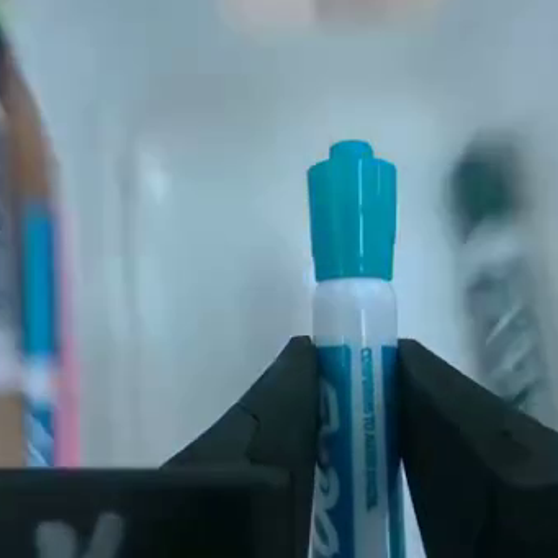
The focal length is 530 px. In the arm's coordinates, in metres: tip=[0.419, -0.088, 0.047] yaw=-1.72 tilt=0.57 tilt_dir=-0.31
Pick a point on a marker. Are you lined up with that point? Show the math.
Marker: at (352, 323)
Where the gripper would land: (355, 355)
Offset right in the image ≈ -0.004 m
Offset up in the image ≈ 0.004 m
Image right, in the arm's axes = (cos(yaw), sin(yaw)) = (cos(-1.72), sin(-1.72)) = (-0.149, -0.989)
Image up, in the arm's axes = (-sin(yaw), cos(yaw)) = (0.989, -0.149)
Move = offset right · image right + offset up · image up = -0.004 · (-0.149, -0.989) + 0.004 · (0.989, -0.149) = (0.005, 0.003) m
New position = tip + move = (0.419, -0.088) + (0.005, 0.003) = (0.424, -0.085) m
Length of the move = √(0.005² + 0.003²) = 0.006 m
Lined up (within 0.02 m)? 0.006 < 0.02, so yes
